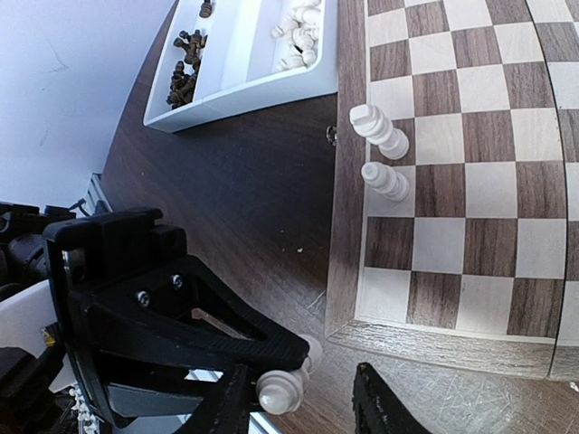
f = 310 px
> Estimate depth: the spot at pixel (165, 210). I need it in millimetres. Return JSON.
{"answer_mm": 370}
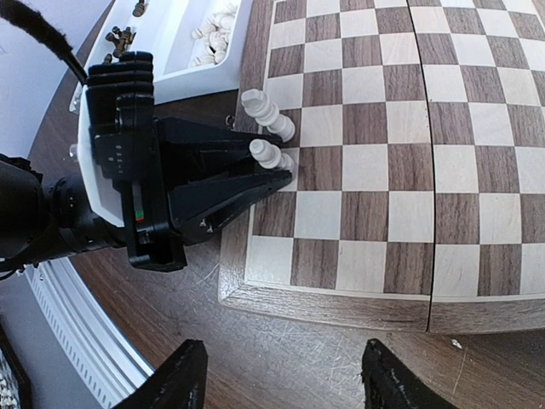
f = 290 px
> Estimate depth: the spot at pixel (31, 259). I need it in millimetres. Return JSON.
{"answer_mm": 160}
